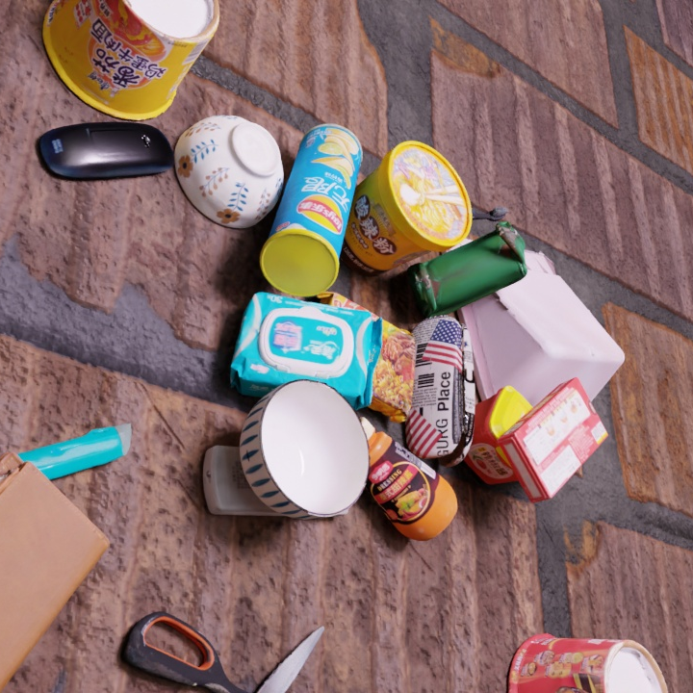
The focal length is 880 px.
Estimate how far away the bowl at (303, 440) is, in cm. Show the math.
Opposite edges: (303, 379), (303, 518)
True size across the view ≈ 11.8 cm
Size in the image = 518 - 379 = 139 px
Distance from the camera = focal length * true size / size in the image = 880 * 11.8 / 139 = 74.7 cm
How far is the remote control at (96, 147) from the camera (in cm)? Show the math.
Opposite edges: (38, 154), (171, 147)
True size across the view ≈ 11.9 cm
Size in the image = sqrt((171 - 38)^2 + (154 - 147)^2) = 133 px
Distance from the camera = focal length * true size / size in the image = 880 * 11.9 / 133 = 78.7 cm
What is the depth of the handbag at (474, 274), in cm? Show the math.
Opposite edges: (415, 298), (525, 243)
True size across the view ≈ 13.4 cm
Size in the image = sqrt((525 - 415)^2 + (298 - 243)^2) = 123 px
Distance from the camera = focal length * true size / size in the image = 880 * 13.4 / 123 = 95.9 cm
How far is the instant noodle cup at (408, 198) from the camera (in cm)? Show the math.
Opposite edges: (407, 140), (407, 263)
True size across the view ≈ 13.1 cm
Size in the image = 263 - 140 = 123 px
Distance from the camera = focal length * true size / size in the image = 880 * 13.1 / 123 = 93.7 cm
